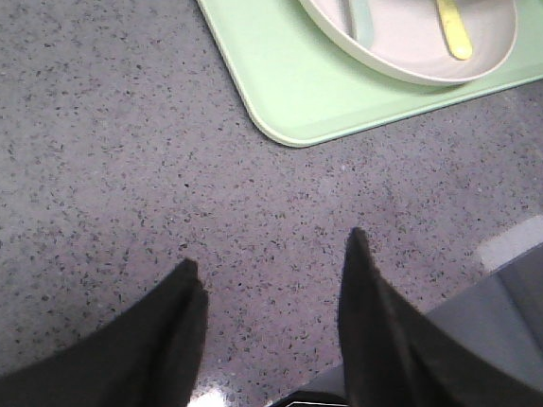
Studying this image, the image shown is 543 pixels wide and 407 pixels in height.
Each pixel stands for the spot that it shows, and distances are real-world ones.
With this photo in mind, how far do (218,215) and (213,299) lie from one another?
50 mm

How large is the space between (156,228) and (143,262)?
2.1 centimetres

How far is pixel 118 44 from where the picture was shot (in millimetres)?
301

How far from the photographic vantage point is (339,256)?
0.296 metres

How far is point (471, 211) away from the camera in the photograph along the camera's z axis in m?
0.346

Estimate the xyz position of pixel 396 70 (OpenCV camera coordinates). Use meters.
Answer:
(0.092, -0.097, 0.336)

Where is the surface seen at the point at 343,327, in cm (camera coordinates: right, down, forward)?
(1.9, 3.2, 12.2)

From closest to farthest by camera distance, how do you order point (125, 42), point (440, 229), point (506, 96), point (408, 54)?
point (125, 42)
point (440, 229)
point (408, 54)
point (506, 96)

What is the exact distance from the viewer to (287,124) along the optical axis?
31.8 centimetres

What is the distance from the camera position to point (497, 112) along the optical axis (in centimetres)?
39.6

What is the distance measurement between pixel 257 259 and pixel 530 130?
0.923 ft

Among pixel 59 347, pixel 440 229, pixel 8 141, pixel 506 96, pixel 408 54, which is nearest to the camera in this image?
pixel 59 347

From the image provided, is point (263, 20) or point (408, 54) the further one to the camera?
point (408, 54)

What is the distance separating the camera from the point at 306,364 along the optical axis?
266 millimetres

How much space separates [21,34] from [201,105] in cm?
11.3

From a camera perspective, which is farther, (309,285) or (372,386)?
(309,285)

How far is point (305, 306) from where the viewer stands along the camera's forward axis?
0.278 metres

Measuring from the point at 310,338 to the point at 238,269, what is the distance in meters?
0.058

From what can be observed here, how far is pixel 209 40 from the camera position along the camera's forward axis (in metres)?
0.326

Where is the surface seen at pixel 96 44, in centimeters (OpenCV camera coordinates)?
(-11.1, -10.0, 29.6)

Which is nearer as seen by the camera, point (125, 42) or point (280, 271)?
point (280, 271)

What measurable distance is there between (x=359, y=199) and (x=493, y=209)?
0.115 metres

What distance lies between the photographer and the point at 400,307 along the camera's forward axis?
95 mm
